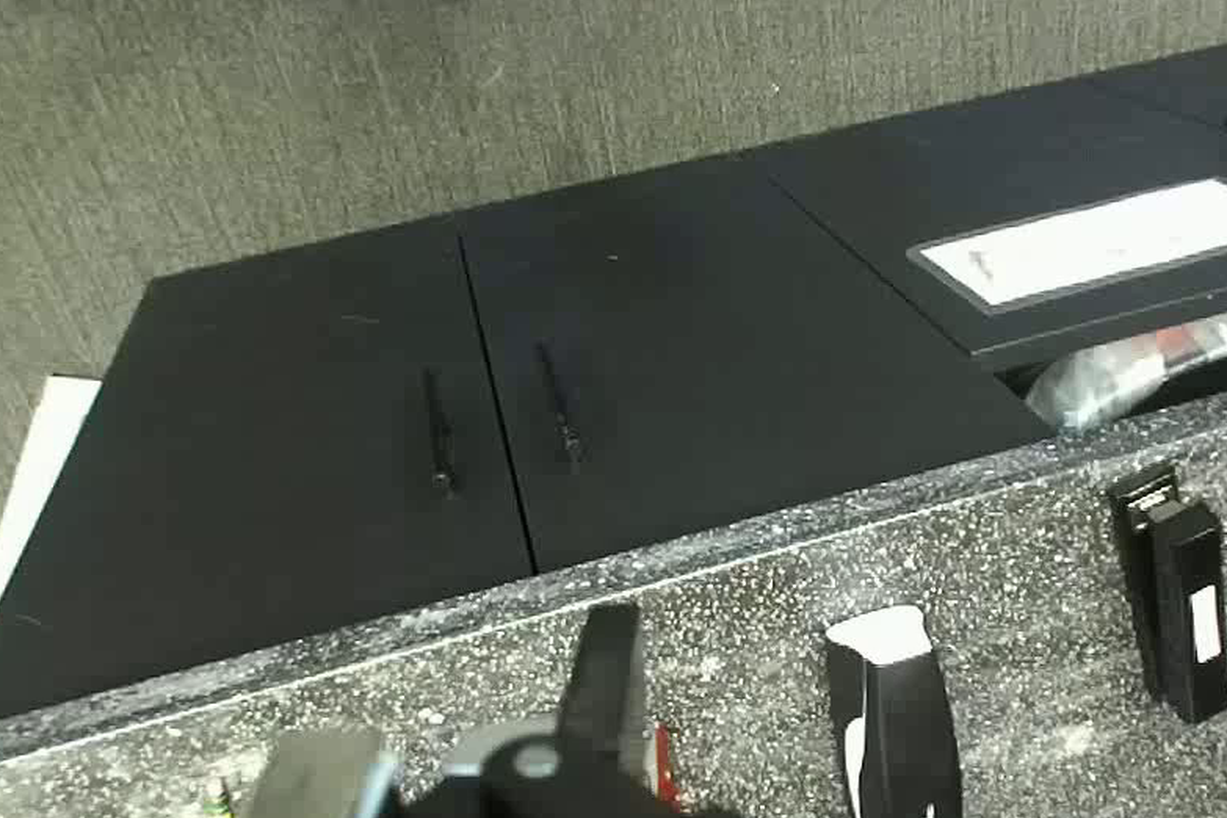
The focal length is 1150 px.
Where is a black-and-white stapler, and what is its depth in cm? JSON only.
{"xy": [904, 760], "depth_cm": 57.9}
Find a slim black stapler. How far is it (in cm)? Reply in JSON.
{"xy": [1187, 611], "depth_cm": 58.8}
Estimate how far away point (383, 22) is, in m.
1.189
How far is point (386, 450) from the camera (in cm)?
77.2
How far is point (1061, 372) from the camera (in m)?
0.759
